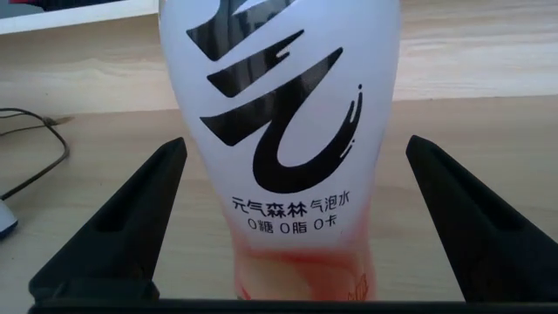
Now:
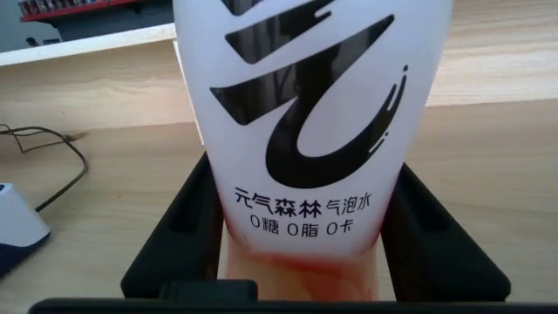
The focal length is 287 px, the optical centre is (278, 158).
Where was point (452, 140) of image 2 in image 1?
[464, 134]
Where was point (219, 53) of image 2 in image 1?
moved
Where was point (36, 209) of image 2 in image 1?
[2, 197]
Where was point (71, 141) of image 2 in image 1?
[53, 125]
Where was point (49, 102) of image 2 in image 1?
[30, 83]
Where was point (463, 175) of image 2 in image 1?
[479, 171]
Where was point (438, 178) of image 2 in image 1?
hidden
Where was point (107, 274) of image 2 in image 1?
hidden
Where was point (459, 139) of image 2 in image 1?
[472, 133]
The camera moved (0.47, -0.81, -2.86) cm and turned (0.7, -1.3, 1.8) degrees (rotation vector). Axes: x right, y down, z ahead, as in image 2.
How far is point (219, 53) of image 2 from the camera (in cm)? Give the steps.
Same point in image 1: it moved, so can't triangulate
Estimated depth: about 5.8 cm
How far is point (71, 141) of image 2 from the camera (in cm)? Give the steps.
Same point in image 1: (53, 125)
Lens distortion: small
Corrected for the turn = (53, 125) rotated by (-0.7, 1.3, -1.8) degrees = (63, 136)
Disparity in x = 63 - 71 = -8 px, too small to triangulate
Estimated depth: about 53.9 cm
